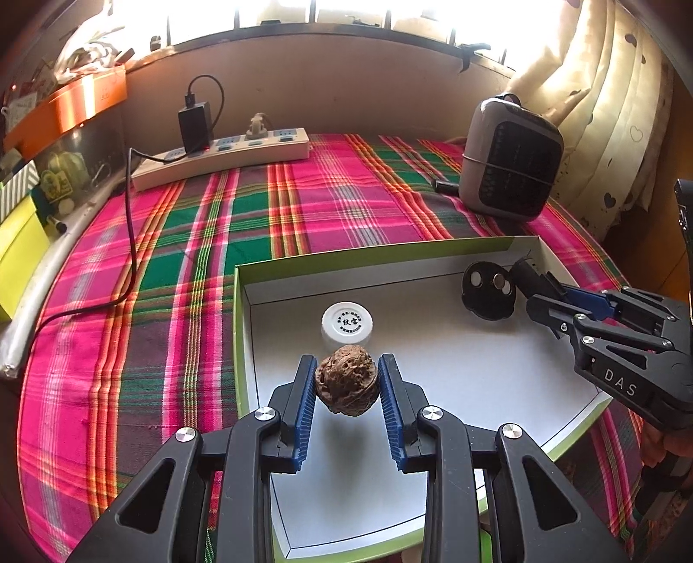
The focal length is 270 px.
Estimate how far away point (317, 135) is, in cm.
38.9
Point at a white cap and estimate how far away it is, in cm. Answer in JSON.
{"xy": [347, 324], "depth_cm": 13.7}
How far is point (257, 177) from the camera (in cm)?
27.6
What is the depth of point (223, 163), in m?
0.29
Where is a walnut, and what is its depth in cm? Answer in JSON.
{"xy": [347, 384], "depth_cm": 9.8}
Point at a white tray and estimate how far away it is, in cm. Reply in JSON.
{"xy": [498, 390], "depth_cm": 13.6}
